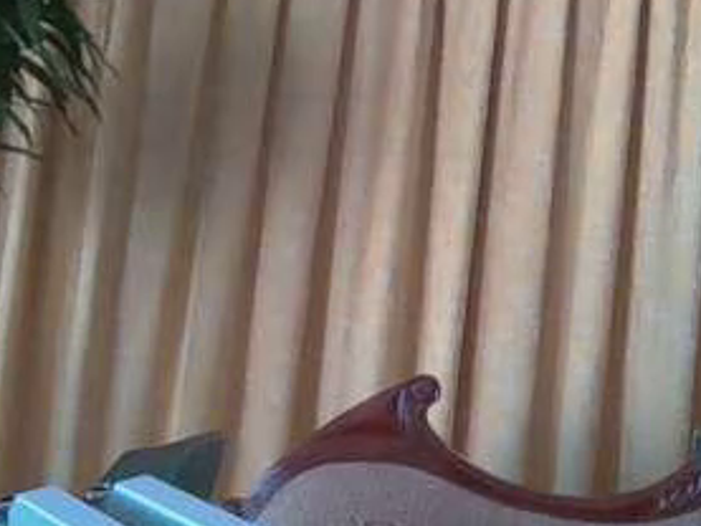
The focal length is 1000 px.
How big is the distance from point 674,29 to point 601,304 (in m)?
0.679

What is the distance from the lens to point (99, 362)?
2.412m

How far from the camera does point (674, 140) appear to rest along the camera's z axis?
2277mm

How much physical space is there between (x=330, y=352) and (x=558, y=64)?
34.35 inches

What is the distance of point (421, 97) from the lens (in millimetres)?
2370

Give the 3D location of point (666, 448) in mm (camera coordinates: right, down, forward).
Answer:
(717, 421, 2232)

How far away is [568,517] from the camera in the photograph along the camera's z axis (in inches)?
68.37

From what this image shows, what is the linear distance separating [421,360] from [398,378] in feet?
0.221

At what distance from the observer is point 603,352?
2288 millimetres

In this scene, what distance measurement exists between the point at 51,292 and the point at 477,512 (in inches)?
48.58

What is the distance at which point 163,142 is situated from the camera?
2428 mm

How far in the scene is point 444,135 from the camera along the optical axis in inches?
92.64

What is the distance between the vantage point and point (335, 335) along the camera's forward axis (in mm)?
2381

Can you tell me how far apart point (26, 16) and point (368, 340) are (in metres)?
1.037

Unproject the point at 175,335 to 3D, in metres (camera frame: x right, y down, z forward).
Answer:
(-0.414, 0.171, 2.420)

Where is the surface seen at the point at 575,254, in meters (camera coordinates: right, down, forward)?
(0.527, -0.021, 2.302)

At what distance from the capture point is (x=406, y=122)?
7.767 feet

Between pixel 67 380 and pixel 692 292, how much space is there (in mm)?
1470
